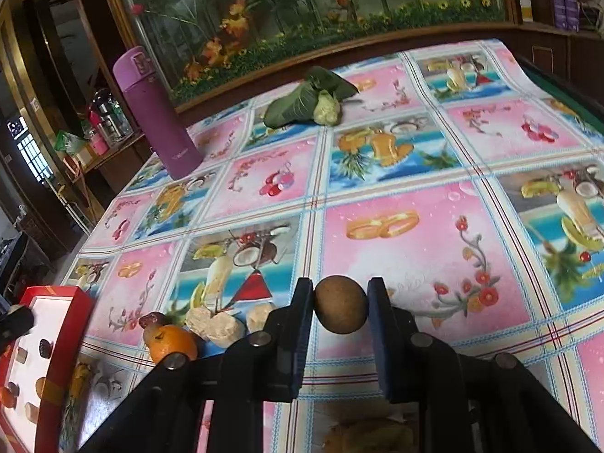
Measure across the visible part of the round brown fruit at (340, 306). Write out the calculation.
True size ≈ 2.5 cm
Edges: (340, 275), (340, 334)
Size in pixels = 334 - 275 = 59 px
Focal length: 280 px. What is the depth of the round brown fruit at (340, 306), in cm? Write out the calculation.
Distance = focal length · true size / size in pixels = 280 · 2.5 / 59 = 11.9 cm
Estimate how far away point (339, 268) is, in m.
0.186
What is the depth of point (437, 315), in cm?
14.3
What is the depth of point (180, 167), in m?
0.391
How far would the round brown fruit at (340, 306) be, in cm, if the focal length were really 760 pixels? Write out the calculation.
Distance = focal length · true size / size in pixels = 760 · 2.5 / 59 = 32.2 cm
